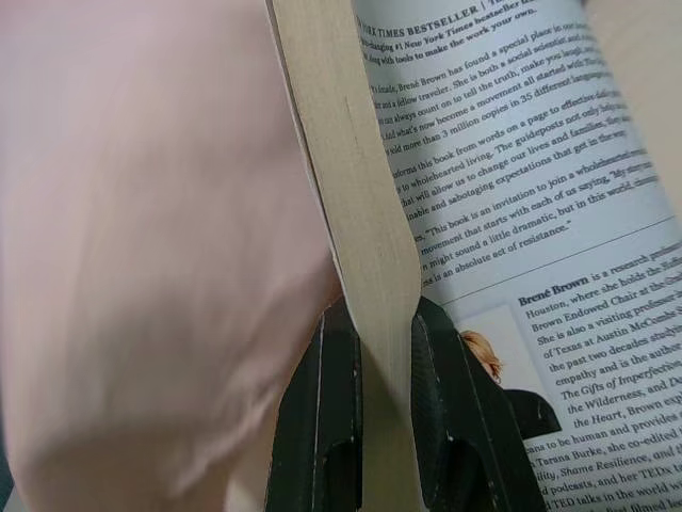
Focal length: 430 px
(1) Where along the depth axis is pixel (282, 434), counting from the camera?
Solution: About 0.070 m.
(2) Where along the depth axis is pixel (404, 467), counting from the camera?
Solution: About 0.090 m.
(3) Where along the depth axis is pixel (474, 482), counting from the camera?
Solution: About 0.066 m.
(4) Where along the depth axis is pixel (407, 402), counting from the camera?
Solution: About 0.086 m.
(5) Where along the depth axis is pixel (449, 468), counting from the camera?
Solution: About 0.069 m.
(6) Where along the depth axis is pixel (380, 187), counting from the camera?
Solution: About 0.094 m.
